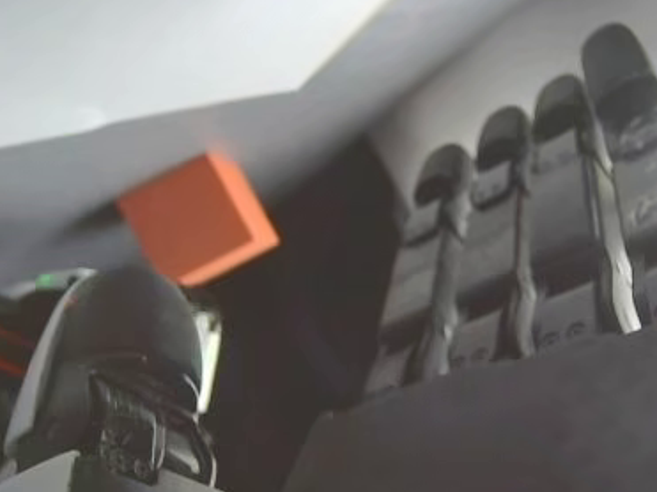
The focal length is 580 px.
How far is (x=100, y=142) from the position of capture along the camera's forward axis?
271mm

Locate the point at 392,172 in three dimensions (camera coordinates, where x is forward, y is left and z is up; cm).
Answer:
(51.2, -5.6, 6.4)

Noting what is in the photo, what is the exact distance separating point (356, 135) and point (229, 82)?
0.26 metres

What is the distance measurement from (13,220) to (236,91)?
0.13 meters

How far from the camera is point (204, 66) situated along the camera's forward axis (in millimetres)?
238

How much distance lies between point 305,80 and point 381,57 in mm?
52

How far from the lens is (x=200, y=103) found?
10.76 inches

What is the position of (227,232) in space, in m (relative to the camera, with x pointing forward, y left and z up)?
(0.364, 0.058, 0.007)

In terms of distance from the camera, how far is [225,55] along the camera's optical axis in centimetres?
23.9

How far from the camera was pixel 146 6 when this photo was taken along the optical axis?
0.18m

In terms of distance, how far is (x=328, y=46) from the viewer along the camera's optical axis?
27.5 cm

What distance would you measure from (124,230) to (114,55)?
0.835ft

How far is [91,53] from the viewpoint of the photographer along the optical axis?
19.6 centimetres

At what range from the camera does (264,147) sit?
0.41m

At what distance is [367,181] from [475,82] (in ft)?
0.67

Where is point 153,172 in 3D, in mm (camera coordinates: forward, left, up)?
(351, 95, 40)

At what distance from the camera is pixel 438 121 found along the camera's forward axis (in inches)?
17.69
